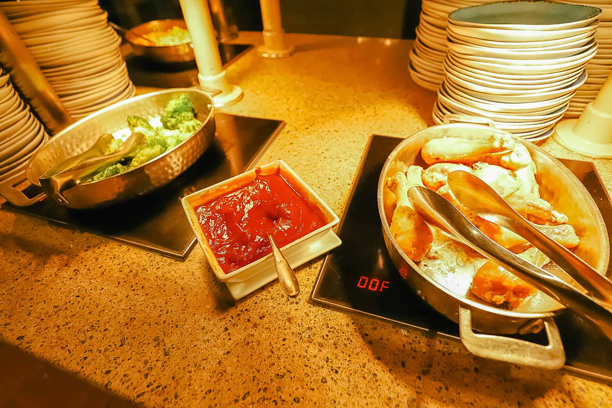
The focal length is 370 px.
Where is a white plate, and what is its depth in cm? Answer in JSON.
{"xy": [520, 33], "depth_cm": 56.5}
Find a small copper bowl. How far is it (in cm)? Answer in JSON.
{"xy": [160, 49], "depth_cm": 102.6}
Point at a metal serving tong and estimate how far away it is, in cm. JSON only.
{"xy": [88, 163], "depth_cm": 58.3}
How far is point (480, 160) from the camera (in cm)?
58.5
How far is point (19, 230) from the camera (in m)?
0.630
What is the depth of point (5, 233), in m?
0.627
